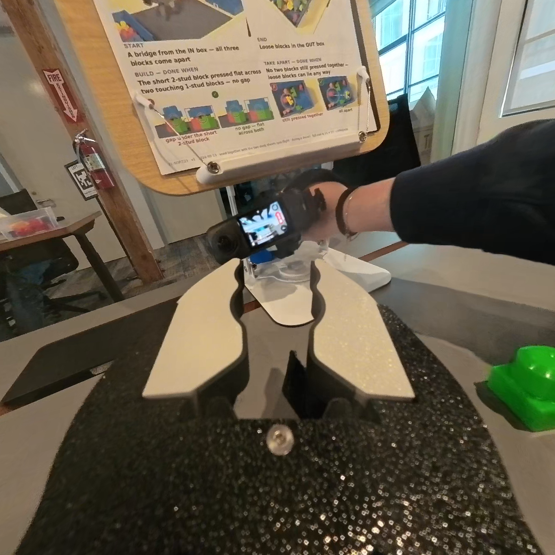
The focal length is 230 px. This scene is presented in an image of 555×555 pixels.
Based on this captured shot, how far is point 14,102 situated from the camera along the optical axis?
2391 millimetres

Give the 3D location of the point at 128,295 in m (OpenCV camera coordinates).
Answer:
(-1.335, 0.162, 2.090)

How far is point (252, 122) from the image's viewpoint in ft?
0.843

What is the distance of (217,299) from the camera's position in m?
0.095

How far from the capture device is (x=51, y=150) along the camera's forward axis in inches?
103.12

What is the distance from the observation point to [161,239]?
334.7cm

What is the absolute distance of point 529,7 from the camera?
100.87 inches

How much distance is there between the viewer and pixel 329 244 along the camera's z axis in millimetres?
440

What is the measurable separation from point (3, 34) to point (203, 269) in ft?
9.558

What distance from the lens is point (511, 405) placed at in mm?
142

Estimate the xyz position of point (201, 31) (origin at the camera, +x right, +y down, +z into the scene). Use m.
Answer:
(-0.075, -0.245, 0.232)

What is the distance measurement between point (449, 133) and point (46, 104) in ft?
16.416

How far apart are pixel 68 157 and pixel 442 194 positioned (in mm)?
3818

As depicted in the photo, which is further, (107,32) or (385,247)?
(385,247)

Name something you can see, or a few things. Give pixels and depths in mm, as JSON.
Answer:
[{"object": "green block", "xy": [525, 387], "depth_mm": 134}, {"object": "instruction sheet", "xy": [240, 90], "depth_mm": 250}, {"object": "dark mat", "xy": [75, 357], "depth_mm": 277}]

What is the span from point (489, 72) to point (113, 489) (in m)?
4.773

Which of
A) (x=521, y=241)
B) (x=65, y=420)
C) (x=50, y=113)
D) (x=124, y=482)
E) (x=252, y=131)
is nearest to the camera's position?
(x=124, y=482)

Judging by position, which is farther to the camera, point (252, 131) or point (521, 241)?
point (252, 131)
